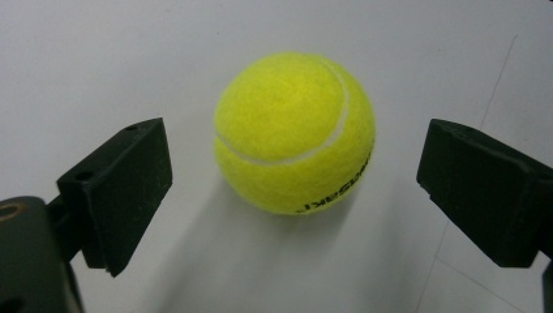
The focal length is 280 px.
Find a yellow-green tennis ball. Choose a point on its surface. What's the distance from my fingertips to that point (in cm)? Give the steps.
Where the fingertips would meet: at (288, 144), depth ≈ 10.8 cm
Yellow-green tennis ball: at (294, 119), depth ≈ 8.9 cm
Ahead = object depth − fingertip depth = 8.9 − 10.8 = -1.9 cm
Right of the fingertips ≈ 0.1 cm
Down from the fingertips ≈ -0.7 cm
Straight-line distance = √(ahead² + right² + down²) = √((-1.9)² + 0.1² + (-0.7)²) = 2.0 cm
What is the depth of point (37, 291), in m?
0.043
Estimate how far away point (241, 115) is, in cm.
9.3
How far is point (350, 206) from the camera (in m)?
0.144
